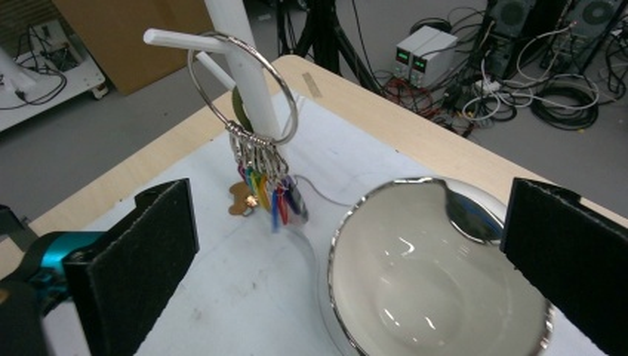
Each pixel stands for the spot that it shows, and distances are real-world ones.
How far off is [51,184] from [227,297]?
56.34 inches

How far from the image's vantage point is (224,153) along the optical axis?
1.307ft

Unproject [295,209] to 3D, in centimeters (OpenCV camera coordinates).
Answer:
(-1.7, 2.9, 28.9)

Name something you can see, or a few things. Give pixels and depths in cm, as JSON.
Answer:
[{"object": "white bowl", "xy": [437, 273], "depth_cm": 25.4}]

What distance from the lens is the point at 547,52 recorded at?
4.364 ft

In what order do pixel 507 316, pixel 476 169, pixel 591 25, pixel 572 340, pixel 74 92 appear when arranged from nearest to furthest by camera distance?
pixel 507 316 < pixel 572 340 < pixel 476 169 < pixel 591 25 < pixel 74 92

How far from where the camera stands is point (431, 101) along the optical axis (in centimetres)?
136.1

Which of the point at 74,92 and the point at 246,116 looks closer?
the point at 246,116

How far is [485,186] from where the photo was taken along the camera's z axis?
34.1 cm

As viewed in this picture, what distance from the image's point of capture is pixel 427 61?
1271 mm

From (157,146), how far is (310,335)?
33.2 cm

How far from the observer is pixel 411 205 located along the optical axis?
0.760 feet

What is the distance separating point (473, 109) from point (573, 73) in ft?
1.423

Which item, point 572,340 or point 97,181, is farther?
point 97,181

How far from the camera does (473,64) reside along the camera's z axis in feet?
4.435

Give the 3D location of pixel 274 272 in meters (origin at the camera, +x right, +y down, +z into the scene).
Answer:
(-0.036, 0.088, 0.299)

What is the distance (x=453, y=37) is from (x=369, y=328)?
1.402 m

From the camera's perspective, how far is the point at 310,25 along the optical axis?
47.90 inches
